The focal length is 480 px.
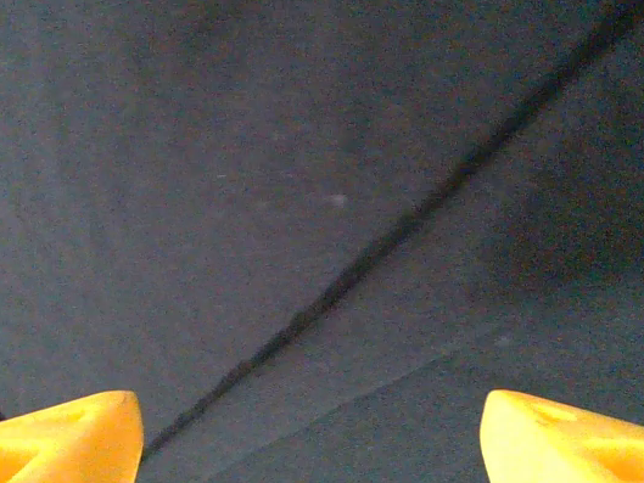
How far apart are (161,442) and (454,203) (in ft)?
0.689

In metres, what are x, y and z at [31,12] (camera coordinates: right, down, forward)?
(-0.093, -0.073, 0.147)

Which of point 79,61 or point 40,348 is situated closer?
point 79,61

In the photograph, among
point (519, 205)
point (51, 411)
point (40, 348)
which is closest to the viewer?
point (51, 411)

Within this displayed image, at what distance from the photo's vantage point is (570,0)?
0.293 feet

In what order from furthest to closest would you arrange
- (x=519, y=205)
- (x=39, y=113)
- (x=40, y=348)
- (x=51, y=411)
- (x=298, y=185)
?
1. (x=40, y=348)
2. (x=39, y=113)
3. (x=298, y=185)
4. (x=519, y=205)
5. (x=51, y=411)

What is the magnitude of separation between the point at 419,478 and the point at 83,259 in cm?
16.0

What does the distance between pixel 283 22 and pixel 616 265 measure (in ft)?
0.317

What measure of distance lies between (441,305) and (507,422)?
0.173ft

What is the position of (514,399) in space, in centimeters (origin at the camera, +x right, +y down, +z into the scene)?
(3.4, 2.8, 8.5)

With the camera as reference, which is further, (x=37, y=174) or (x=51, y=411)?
(x=37, y=174)

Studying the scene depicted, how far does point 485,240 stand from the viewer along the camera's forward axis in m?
0.120

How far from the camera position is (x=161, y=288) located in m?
0.186

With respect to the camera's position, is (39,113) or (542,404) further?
(39,113)

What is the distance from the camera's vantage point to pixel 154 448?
0.842 feet

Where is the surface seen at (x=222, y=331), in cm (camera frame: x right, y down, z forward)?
(-3.8, 3.5, 18.2)

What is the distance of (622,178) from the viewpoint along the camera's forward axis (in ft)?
0.328

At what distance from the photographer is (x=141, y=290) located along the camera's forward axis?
0.192 meters

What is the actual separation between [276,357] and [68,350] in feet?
0.449

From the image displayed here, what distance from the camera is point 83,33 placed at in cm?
14.2

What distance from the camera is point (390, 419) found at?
0.165 meters

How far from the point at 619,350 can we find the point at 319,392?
0.097 meters

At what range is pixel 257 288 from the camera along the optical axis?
0.534 ft
